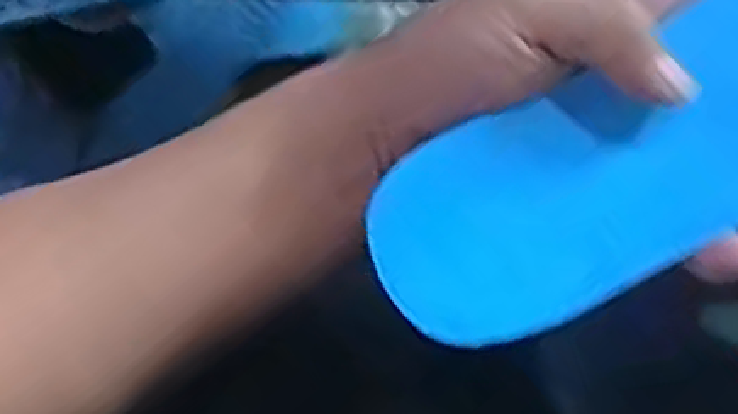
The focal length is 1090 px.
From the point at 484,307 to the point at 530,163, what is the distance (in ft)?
0.148

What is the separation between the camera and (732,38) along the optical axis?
319mm

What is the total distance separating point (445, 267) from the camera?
0.328 meters

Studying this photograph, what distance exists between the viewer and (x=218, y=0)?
57.2 cm

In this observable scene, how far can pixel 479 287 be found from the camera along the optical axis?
328mm

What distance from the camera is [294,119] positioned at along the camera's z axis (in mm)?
348

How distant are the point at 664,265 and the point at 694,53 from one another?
0.064 m

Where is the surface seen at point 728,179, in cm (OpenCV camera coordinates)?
(10.7, -0.8, 31.8)

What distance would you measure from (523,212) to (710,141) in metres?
0.060

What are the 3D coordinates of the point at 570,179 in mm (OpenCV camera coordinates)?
(61, -8, 326)

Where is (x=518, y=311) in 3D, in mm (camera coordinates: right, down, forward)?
(45, 31, 327)

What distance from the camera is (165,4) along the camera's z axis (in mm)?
560

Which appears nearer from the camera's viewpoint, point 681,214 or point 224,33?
point 681,214

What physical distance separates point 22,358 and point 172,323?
0.047 m

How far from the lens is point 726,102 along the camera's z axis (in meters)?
0.319

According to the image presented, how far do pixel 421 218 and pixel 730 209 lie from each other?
0.092m

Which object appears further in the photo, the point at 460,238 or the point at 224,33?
the point at 224,33

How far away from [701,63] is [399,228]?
4.08 inches

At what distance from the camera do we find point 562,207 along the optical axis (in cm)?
32.6

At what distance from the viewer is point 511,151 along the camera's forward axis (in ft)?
1.069

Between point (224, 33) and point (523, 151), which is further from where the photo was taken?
point (224, 33)
